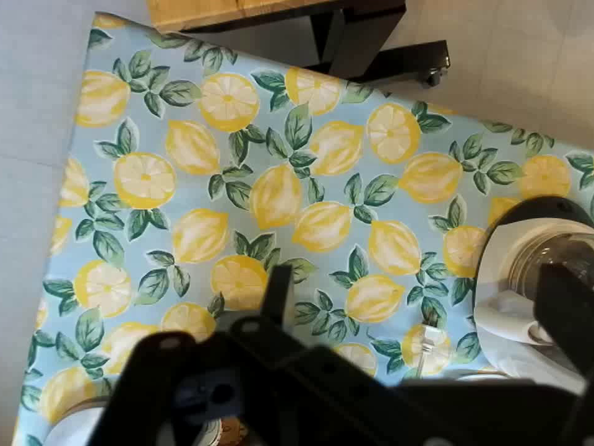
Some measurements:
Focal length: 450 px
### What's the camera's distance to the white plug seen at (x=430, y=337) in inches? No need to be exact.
~25 inches

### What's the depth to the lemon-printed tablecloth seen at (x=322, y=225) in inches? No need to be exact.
~24 inches

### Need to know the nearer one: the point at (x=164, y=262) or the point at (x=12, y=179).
The point at (x=164, y=262)

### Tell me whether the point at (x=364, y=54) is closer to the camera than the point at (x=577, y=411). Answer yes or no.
No

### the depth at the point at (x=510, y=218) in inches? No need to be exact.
~24 inches

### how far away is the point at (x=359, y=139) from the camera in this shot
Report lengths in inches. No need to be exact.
~24 inches

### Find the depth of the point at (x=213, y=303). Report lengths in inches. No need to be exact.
~25 inches

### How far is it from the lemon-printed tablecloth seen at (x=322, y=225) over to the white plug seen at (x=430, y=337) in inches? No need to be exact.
~9 inches

